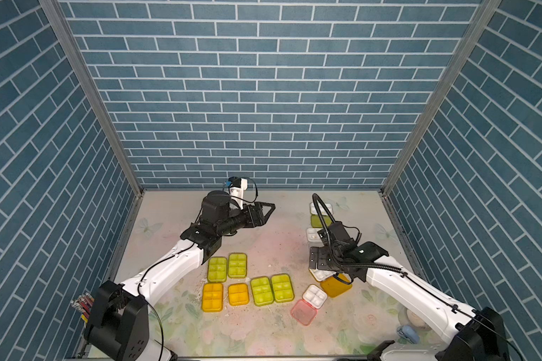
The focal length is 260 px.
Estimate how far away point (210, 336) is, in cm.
82.7
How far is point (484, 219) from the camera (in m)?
0.75
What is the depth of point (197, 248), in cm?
57.8
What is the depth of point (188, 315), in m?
0.87
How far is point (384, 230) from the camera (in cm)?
110.0
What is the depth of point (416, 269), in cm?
101.8
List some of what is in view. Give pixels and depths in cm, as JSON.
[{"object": "pink pillbox", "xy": [314, 297], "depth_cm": 89.7}, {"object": "orange pillbox", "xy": [212, 293], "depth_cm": 90.2}, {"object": "small orange pillbox front", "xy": [238, 294], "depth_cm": 90.0}, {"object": "green pillbox", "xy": [282, 284], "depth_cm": 92.0}, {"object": "green pillbox", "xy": [263, 293], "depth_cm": 89.8}]
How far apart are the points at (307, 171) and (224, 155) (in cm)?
38.5
